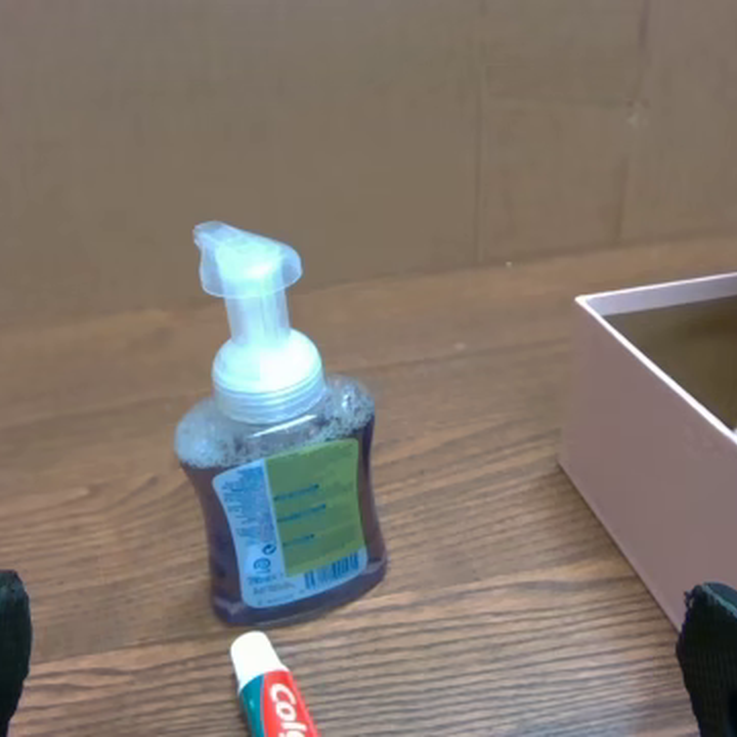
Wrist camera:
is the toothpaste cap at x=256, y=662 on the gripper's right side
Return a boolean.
false
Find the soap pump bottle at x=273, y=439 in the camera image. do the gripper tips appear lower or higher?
lower
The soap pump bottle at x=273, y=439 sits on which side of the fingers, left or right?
left
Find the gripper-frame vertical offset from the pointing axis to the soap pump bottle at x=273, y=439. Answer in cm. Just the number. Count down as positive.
6.2
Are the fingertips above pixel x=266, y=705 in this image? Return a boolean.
true
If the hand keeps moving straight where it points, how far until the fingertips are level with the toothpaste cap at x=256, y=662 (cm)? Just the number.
11.2
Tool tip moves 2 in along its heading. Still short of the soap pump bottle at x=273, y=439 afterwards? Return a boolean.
true
